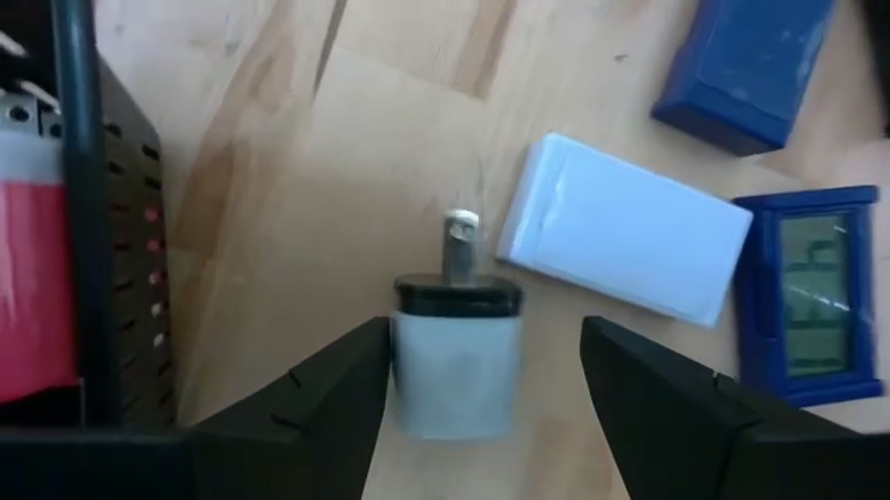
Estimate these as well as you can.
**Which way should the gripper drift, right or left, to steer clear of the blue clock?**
left

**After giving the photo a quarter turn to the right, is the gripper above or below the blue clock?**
above

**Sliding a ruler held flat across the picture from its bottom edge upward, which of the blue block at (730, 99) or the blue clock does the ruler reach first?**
the blue clock

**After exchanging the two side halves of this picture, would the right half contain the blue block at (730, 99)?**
no

